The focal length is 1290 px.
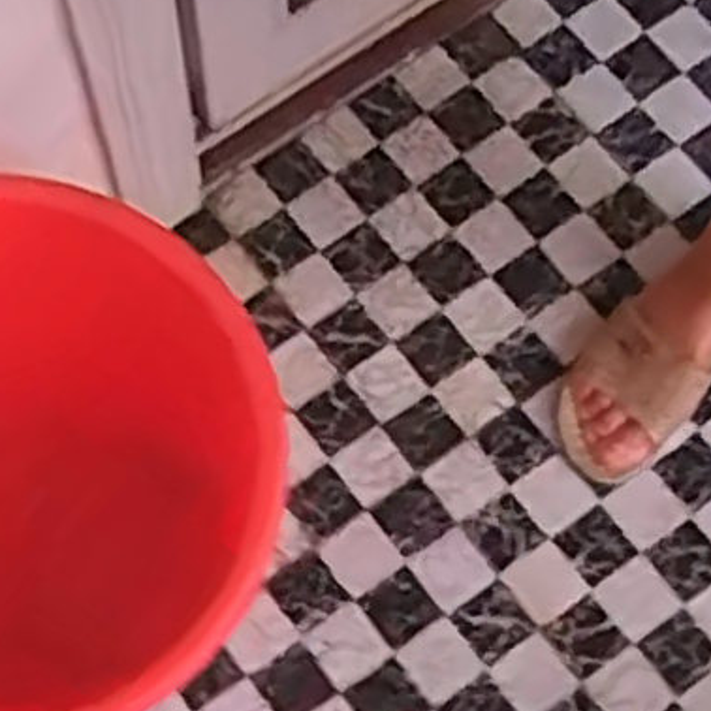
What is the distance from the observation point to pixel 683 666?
0.96 m

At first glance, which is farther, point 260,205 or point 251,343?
point 260,205

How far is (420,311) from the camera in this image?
104.4 cm

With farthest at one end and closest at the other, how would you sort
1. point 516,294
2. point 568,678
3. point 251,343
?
1. point 516,294
2. point 568,678
3. point 251,343

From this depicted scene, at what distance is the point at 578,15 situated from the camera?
112.9 centimetres

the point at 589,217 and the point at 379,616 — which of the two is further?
the point at 589,217

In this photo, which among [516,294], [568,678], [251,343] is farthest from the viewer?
[516,294]

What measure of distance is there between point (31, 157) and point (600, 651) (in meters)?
0.54

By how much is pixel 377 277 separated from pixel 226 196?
0.14 metres

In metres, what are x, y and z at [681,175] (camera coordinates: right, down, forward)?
(0.266, -0.146, 1.089)

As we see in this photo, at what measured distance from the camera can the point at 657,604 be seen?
0.97 meters

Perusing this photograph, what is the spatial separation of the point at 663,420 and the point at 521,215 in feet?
0.70

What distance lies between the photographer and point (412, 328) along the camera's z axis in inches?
40.86

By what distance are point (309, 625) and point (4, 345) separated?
1.006ft

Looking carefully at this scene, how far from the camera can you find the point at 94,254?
99.0cm

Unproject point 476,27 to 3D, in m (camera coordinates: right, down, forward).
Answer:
(0.102, -0.277, 1.124)

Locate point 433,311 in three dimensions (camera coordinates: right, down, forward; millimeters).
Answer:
(62, -35, 1044)

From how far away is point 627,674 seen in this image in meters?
0.95

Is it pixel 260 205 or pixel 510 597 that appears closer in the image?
pixel 510 597

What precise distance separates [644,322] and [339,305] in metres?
0.23

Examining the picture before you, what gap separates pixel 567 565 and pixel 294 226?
1.142ft

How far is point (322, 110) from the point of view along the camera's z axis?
1.10 meters

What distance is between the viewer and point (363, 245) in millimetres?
1063
